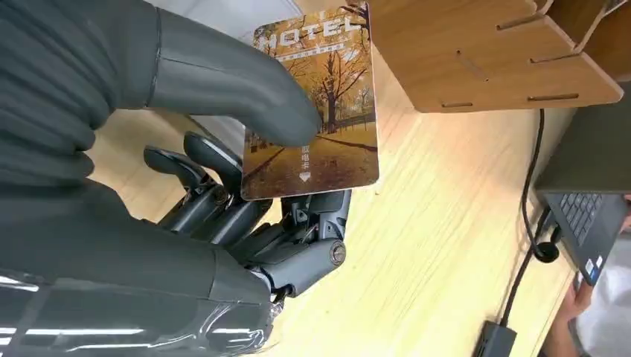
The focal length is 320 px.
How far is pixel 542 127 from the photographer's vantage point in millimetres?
379

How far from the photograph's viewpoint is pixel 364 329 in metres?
0.286

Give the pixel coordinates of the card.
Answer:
[328,111]

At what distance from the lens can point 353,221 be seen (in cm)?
26.8

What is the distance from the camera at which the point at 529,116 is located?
1.215 ft

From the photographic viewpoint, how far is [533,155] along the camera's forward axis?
0.385 meters

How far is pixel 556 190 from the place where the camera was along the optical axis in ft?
1.199

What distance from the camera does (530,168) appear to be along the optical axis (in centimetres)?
38.5
